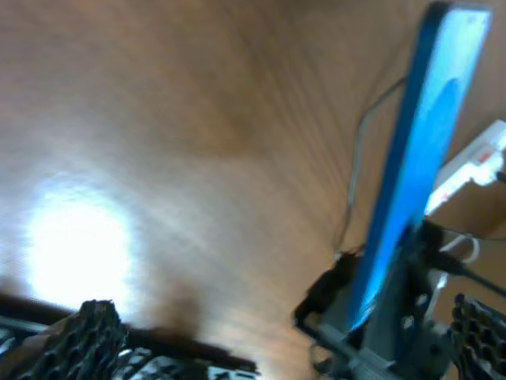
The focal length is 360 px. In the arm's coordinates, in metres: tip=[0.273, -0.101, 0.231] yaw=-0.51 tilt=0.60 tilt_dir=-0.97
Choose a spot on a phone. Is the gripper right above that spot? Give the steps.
Phone: pixel (456, 24)
Spot straight below the gripper: (112, 47)
Error right in the image ≈ 0.095 m
Error up in the image ≈ 0.052 m
Image right, in the arm's axes = (cos(yaw), sin(yaw)) = (cos(-0.51), sin(-0.51)) = (0.873, -0.488)
Image up, in the arm's axes = (-sin(yaw), cos(yaw)) = (0.488, 0.873)
Move = error right × image right + error up × image up = 0.095 × (0.873, -0.488) + 0.052 × (0.488, 0.873) = (0.108, -0.001) m
Target = tip + move = (0.273, -0.101) + (0.108, -0.001) = (0.381, -0.102) m
Length of the move = √(0.108² + (-0.001)²) = 0.108 m
Lined up (within 0.02 m)? 0.108 ≥ 0.02, so no
